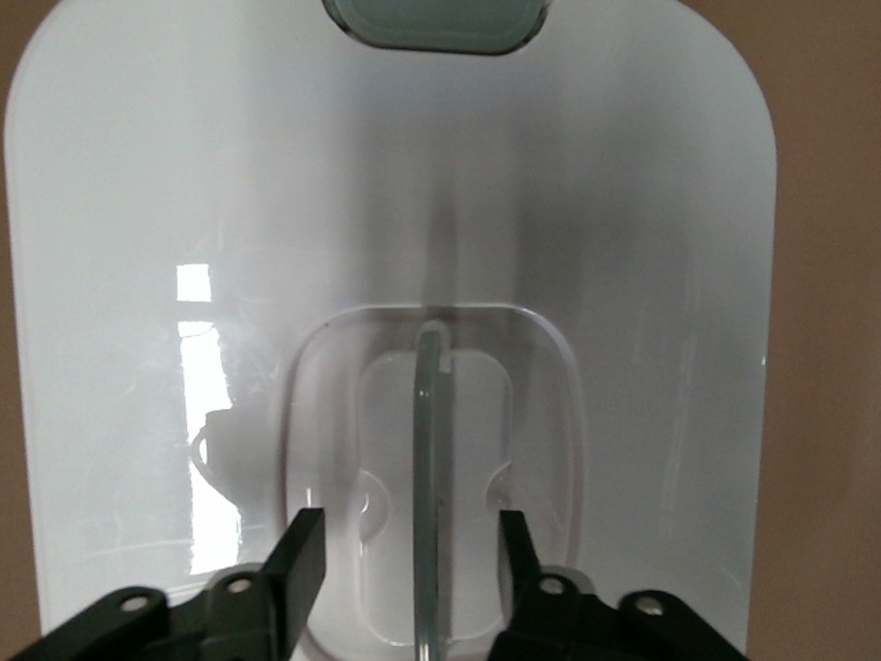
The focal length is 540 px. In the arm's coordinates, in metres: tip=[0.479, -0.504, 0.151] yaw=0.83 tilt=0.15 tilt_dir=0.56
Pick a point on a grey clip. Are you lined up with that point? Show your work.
Grey clip: pixel (434, 21)
Going straight down, the gripper lands at: (409, 529)
Error right in the picture ≈ 0.012 m
Error up in the picture ≈ 0.153 m
Picture right, in the arm's axes = (cos(yaw), sin(yaw)) = (cos(0.83), sin(0.83)) = (0.675, 0.738)
Picture up, in the arm's axes = (-sin(yaw), cos(yaw)) = (-0.738, 0.675)
Move = error right · picture right + error up · picture up = 0.012 · (0.675, 0.738) + 0.153 · (-0.738, 0.675) = (-0.105, 0.112) m
Target = tip + move = (0.479, -0.504) + (-0.105, 0.112) = (0.374, -0.392) m
Length of the move = √((-0.105)² + 0.112²) = 0.154 m
Lined up (within 0.02 m)? 0.154 ≥ 0.02, so no
